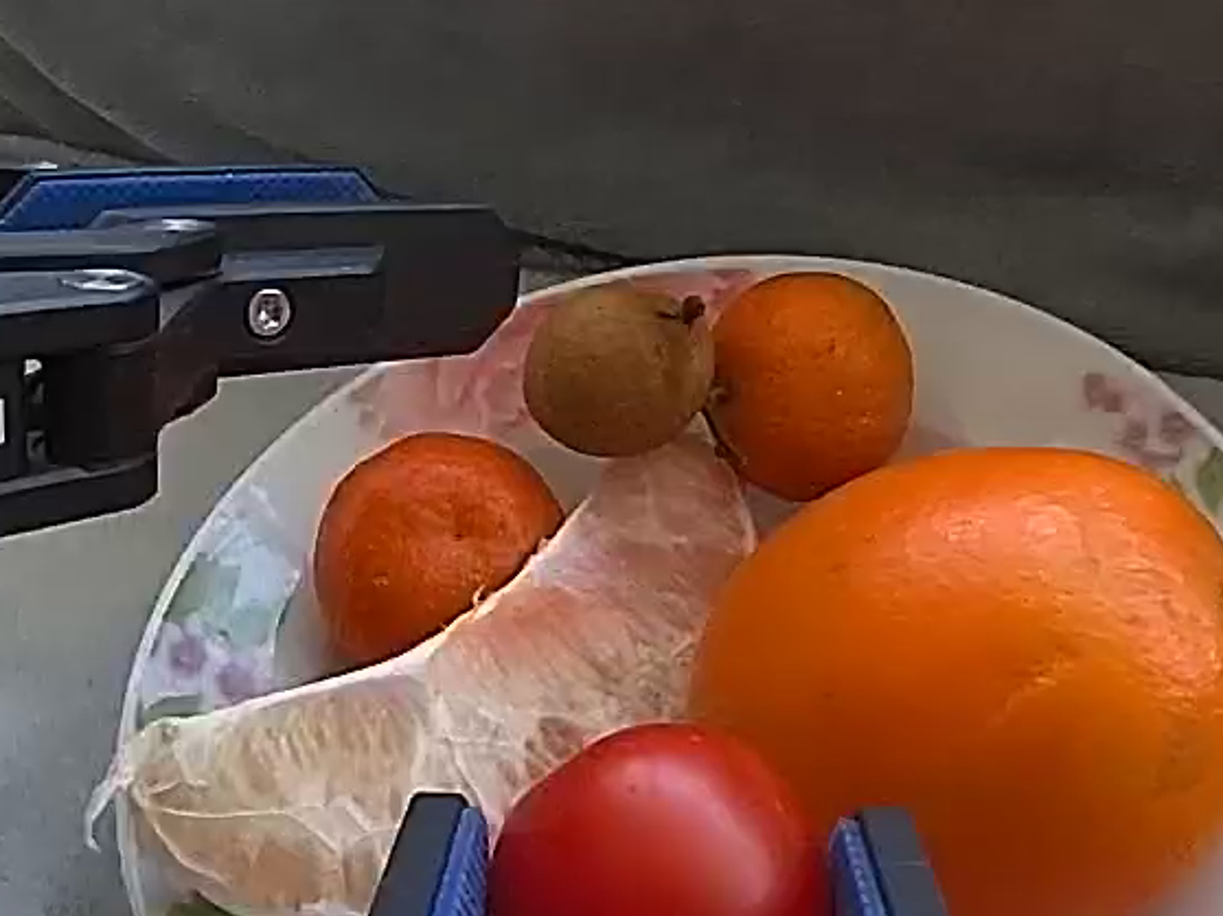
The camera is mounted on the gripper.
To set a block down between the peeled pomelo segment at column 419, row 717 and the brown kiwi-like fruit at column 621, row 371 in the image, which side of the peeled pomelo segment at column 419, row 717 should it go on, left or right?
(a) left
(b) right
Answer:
(b)
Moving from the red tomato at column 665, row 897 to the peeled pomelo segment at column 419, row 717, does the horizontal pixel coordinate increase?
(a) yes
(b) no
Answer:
(b)
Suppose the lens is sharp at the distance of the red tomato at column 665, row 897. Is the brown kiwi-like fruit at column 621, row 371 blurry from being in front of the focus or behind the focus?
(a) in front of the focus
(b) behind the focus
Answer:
(b)
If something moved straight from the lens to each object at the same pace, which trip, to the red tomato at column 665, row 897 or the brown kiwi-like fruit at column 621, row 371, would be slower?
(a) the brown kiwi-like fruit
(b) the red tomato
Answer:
(a)
